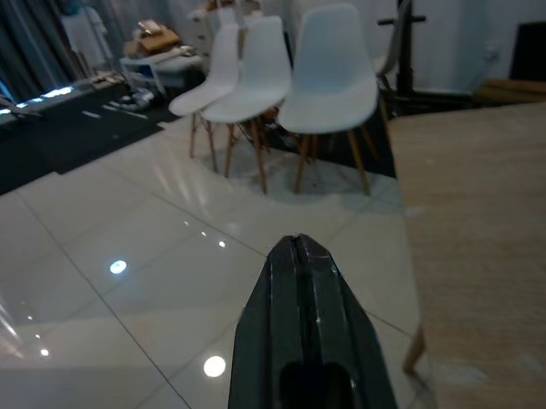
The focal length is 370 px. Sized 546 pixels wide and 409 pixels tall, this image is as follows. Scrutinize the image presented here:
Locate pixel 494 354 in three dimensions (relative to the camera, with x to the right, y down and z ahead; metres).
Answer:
(0.152, 0.103, 0.253)

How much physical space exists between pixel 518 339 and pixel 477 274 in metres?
0.064

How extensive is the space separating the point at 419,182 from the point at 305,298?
40.6cm

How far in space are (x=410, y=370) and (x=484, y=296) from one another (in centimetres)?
83.5

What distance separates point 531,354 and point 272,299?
10.12 inches

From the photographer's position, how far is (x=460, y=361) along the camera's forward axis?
253 mm

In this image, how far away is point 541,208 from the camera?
14.46 inches

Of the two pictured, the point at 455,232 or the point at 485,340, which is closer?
the point at 485,340

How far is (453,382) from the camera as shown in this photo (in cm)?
24.2

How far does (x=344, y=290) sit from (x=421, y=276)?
0.900ft

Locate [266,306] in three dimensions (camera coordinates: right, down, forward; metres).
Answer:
(-0.002, 0.021, 0.077)

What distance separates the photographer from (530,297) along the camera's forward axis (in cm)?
28.5

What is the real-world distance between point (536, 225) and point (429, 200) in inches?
3.95

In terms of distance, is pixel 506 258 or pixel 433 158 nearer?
pixel 506 258

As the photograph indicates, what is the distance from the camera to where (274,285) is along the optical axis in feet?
0.268

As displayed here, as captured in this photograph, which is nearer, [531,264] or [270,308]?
[270,308]

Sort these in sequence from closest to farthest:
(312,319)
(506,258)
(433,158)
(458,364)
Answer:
(312,319) < (458,364) < (506,258) < (433,158)

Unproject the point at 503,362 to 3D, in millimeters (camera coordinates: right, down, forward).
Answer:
(155, 106, 247)

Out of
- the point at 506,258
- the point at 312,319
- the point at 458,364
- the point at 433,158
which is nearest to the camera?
the point at 312,319

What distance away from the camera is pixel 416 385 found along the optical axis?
38.22 inches

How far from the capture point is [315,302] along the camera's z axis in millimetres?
75

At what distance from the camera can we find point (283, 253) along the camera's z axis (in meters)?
0.093

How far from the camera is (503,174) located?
427 mm
